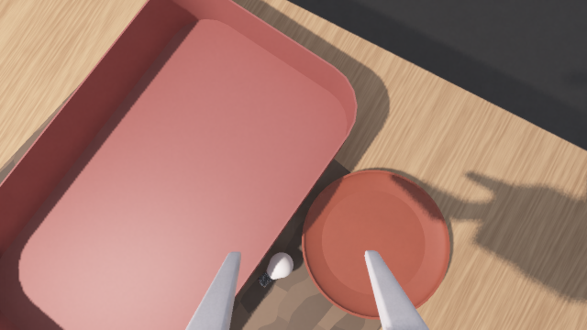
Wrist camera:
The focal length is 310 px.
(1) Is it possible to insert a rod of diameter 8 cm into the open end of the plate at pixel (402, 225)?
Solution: yes
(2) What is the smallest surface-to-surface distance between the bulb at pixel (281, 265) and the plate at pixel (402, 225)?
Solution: ~1 cm
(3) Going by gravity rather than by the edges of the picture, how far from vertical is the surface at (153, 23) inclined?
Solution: ~0°
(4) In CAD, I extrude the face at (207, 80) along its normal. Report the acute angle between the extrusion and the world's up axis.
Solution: ~0°
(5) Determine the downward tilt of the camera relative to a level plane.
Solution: ~82°
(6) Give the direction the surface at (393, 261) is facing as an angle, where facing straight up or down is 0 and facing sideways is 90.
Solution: ~0°
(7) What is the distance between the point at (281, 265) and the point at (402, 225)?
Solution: ~13 cm
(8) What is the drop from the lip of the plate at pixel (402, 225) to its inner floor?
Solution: ~1 cm
